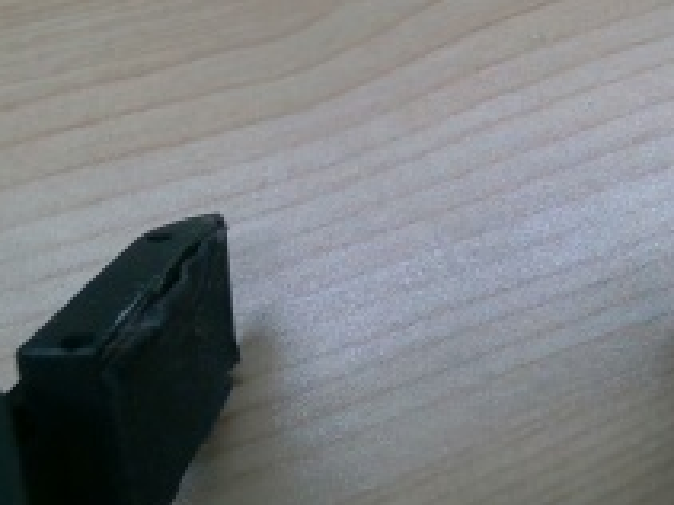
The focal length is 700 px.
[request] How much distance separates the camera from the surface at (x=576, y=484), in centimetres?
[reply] about 9 centimetres
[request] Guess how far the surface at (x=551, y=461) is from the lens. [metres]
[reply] about 0.10 metres
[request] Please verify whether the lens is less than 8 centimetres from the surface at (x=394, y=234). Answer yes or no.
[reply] no
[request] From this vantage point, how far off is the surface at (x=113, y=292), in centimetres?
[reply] about 7 centimetres
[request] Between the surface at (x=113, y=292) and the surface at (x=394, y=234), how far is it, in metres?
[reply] about 0.05 metres
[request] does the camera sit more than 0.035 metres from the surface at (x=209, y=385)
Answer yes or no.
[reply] yes
